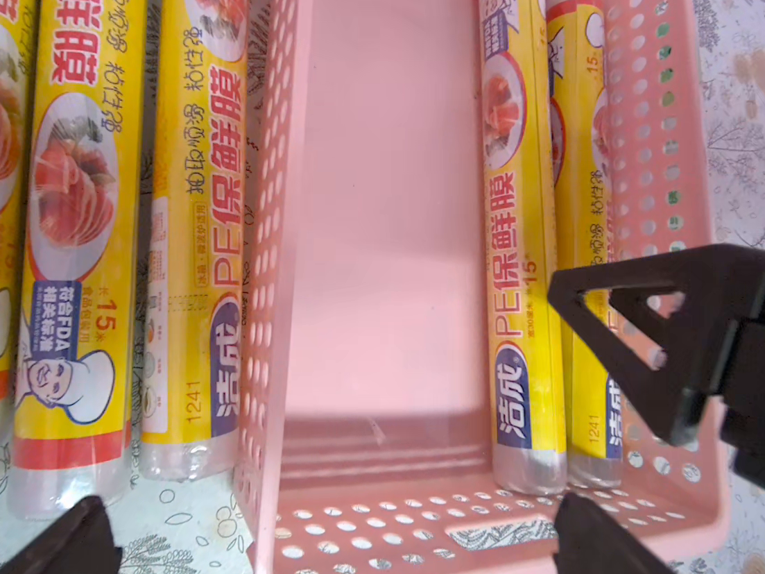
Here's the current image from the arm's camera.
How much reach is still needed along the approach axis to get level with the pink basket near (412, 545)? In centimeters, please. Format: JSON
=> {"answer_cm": 5.5}
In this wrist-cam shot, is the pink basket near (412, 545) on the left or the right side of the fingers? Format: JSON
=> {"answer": "right"}
